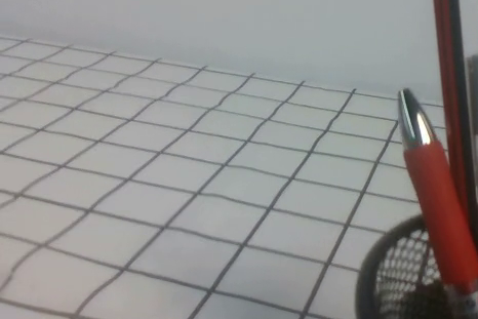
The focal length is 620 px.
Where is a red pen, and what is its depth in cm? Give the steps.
Position in the image: (452, 243)
Edge pixels: (431, 244), (469, 232)
Apparent span = sqrt((469 - 431)**2 + (244 - 232)**2) = 40 px
Real span ~ 1.1 cm
Depth = focal length * real span / apparent span = 620 * 1.1 / 40 = 17.1 cm
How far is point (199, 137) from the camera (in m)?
0.468
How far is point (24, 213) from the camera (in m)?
0.368
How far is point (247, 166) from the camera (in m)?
0.428
